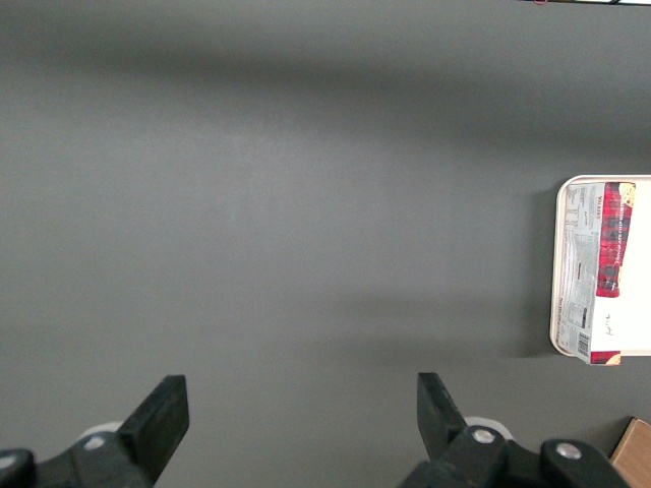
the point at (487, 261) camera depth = 0.580 m
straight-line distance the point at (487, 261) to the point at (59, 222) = 0.623 m
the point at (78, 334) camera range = 0.580 m
